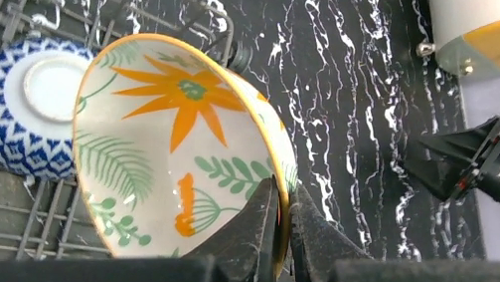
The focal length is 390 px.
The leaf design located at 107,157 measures 2.5 cm across.
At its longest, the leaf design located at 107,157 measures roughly 4.3 cm.
